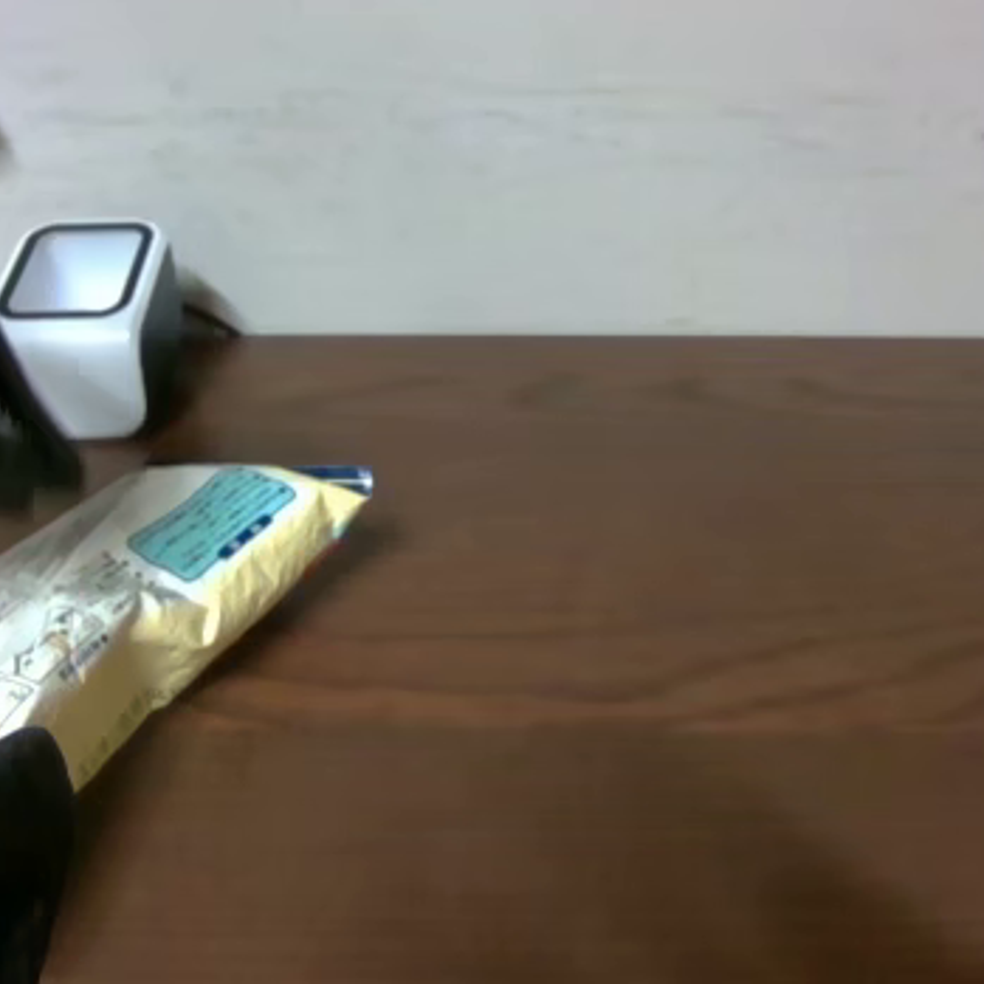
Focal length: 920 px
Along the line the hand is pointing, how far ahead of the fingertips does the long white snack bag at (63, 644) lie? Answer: About 176 millimeters.
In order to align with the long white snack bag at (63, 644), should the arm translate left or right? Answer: I'd say left.
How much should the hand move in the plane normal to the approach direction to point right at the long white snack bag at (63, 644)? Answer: It's 152 millimeters left and 105 millimeters down.
